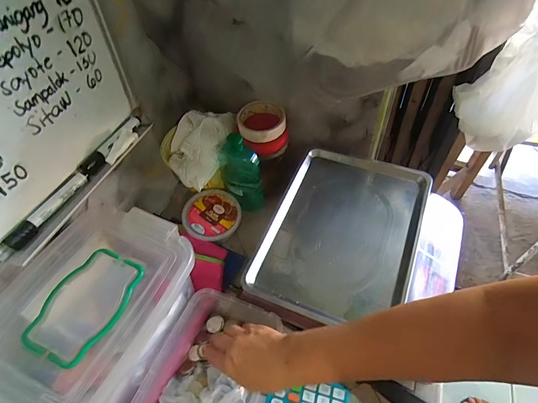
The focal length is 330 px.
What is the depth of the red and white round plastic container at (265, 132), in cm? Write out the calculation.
Endpoints: (263, 100), (263, 157)
Actual size ≈ 11.1 cm
Size in pixels = 157 - 100 = 57 px
Distance from the camera = focal length × actual size / size in pixels = 330 × 11.1 / 57 = 64.3 cm
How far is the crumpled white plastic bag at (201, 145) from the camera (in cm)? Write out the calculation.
Endpoints: (229, 112), (195, 189)
Actual size ≈ 16.6 cm
Size in pixels = √((229 - 195)² + (189 - 112)²) = 84 px
Distance from the camera = focal length × actual size / size in pixels = 330 × 16.6 / 84 = 65.2 cm
